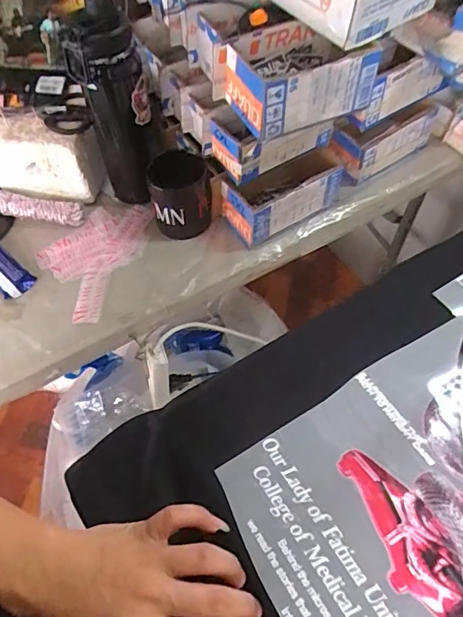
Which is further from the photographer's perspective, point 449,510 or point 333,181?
point 333,181

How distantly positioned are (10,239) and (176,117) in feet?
1.00

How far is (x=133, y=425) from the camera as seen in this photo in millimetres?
437

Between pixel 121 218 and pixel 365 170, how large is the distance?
0.37m

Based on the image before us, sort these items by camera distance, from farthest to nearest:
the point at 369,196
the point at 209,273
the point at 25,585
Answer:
the point at 369,196
the point at 209,273
the point at 25,585

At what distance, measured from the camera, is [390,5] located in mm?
517

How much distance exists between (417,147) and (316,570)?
25.74 inches

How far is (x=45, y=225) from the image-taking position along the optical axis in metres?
0.71

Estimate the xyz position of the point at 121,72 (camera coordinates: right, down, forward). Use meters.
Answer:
(-0.131, -0.282, 0.577)

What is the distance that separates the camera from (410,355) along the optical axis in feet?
1.46

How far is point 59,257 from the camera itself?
70.0 centimetres

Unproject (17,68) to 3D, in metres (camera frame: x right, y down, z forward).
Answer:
(-0.329, -0.370, 0.745)

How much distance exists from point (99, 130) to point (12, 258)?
8.70 inches

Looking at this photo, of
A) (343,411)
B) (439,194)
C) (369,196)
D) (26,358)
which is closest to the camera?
(343,411)

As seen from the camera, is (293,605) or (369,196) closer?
(293,605)

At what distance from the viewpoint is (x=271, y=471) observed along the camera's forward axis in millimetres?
394

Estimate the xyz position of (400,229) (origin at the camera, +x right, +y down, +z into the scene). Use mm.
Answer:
(374, -175, 1074)

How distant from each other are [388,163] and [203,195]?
304 mm

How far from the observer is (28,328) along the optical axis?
2.048 feet

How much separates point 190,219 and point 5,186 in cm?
29.6

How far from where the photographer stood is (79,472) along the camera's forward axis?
16.60 inches

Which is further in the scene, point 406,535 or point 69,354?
point 69,354

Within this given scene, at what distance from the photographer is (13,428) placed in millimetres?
1397
